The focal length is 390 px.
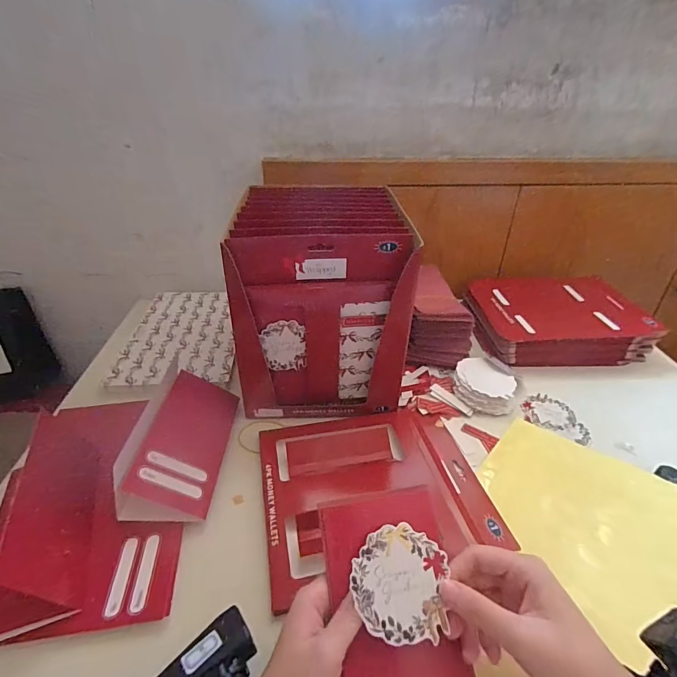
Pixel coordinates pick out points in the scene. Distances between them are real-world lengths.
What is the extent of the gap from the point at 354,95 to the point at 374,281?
15.07 inches

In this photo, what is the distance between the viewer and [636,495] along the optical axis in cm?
42.0

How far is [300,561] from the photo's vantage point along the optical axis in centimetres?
35.8

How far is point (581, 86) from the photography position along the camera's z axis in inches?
25.05

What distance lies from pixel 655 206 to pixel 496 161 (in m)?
0.37

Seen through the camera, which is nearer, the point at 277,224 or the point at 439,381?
the point at 277,224

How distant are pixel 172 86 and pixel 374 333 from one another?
0.52 meters

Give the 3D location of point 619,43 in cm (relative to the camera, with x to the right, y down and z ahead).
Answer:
(43.6, -45.8, 60.0)

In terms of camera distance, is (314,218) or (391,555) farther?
(314,218)

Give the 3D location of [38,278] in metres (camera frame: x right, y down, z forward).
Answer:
(-0.581, -0.116, 0.747)

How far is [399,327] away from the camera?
430 mm

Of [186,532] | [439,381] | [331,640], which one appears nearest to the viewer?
[331,640]

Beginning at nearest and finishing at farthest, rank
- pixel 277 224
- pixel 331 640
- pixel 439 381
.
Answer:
pixel 331 640, pixel 277 224, pixel 439 381

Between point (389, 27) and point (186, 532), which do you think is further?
point (389, 27)

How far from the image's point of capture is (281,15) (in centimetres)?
55.9

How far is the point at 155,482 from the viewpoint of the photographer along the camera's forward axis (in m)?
0.38

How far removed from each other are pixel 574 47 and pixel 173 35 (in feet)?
2.01

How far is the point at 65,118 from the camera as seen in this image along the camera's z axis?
23.31 inches

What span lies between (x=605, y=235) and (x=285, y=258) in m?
0.74

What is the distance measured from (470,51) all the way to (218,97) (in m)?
0.40

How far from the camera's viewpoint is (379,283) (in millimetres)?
430

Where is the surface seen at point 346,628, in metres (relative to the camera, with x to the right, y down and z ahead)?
(0.005, 0.193, 0.256)

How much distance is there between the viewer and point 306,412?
1.655 ft
